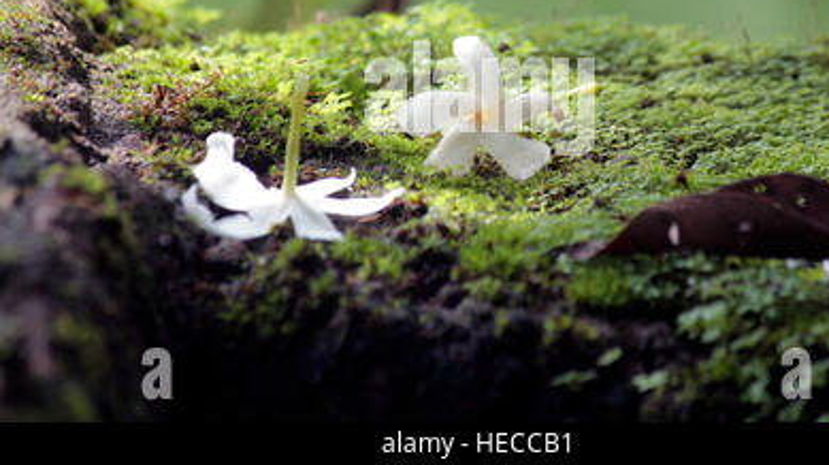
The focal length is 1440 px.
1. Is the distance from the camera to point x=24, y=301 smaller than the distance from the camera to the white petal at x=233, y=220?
Yes
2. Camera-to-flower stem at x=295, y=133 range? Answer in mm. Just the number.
181
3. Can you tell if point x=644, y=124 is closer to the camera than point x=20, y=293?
No
